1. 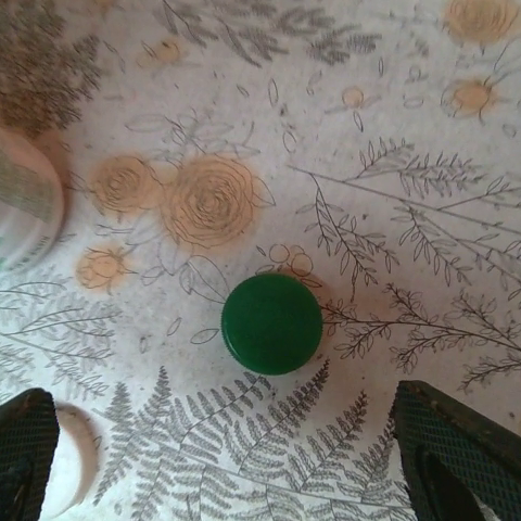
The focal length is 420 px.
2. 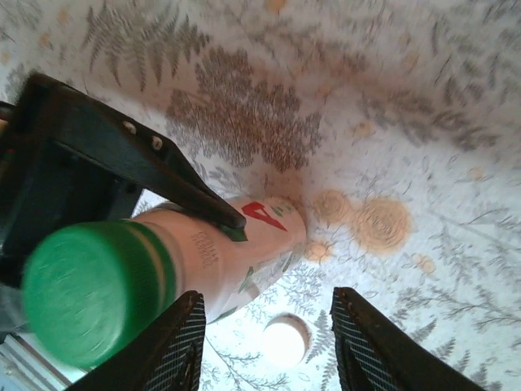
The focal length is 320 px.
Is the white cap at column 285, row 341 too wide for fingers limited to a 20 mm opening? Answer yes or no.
yes
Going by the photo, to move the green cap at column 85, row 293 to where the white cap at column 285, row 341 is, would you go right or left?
right
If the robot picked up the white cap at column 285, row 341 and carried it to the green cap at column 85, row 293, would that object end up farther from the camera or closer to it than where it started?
closer
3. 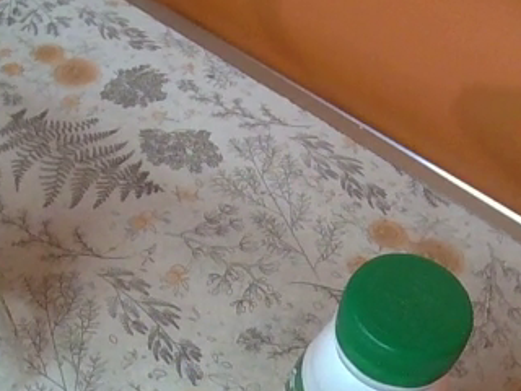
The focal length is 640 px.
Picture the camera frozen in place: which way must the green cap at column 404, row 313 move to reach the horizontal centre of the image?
left
